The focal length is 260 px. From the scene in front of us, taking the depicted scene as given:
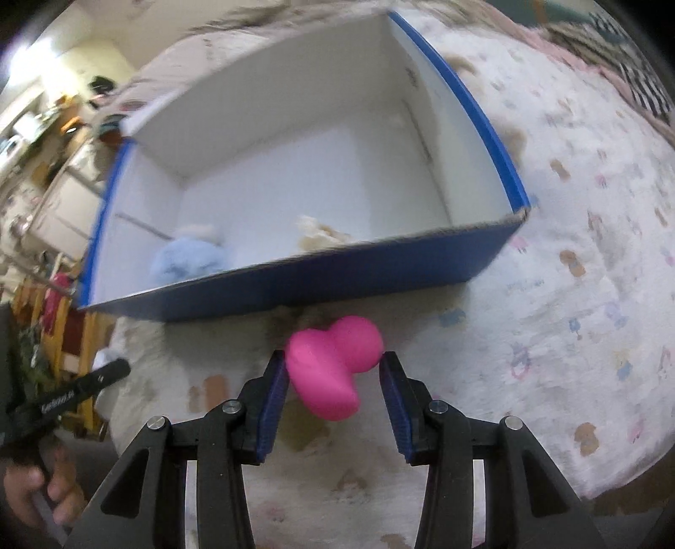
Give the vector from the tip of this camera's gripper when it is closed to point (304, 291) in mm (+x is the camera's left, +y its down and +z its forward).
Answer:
(20, -37, 32)

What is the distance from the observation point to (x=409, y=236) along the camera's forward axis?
9.6cm

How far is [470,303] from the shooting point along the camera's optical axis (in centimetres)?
17.0

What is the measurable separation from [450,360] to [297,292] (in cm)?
11.2

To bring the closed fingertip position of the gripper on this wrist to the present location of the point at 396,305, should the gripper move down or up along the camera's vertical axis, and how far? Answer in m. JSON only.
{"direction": "up", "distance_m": 0.027}

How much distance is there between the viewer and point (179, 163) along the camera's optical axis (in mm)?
294

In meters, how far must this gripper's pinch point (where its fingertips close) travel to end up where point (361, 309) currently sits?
0.073

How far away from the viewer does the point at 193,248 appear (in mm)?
210

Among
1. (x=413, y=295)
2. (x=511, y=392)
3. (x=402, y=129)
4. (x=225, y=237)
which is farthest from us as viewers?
(x=225, y=237)

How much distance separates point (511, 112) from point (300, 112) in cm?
26.7

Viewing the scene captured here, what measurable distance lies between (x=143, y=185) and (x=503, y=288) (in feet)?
1.273

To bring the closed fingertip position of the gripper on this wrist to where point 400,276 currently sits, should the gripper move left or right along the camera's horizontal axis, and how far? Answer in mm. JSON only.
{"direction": "right", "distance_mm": 36}

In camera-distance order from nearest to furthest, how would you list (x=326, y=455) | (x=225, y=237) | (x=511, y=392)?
1. (x=511, y=392)
2. (x=326, y=455)
3. (x=225, y=237)

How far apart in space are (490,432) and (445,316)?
0.117 m

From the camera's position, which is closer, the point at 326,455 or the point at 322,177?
the point at 326,455

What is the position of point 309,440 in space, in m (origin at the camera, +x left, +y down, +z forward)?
(0.019, 0.107, 0.166)

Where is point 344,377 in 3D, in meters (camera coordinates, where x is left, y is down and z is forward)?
(-0.003, 0.033, 0.098)

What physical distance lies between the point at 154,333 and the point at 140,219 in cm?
13.8

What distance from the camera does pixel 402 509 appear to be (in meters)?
0.127

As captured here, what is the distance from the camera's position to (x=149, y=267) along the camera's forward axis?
0.245m

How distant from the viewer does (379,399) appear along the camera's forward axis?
0.166 meters

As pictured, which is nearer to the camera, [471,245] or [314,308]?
[471,245]

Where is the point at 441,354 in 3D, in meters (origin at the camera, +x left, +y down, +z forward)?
(-0.073, 0.042, 0.165)

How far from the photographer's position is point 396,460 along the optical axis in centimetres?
14.4

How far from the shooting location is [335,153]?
23.6cm

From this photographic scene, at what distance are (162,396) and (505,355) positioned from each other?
323 mm

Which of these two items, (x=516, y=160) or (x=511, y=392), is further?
(x=516, y=160)
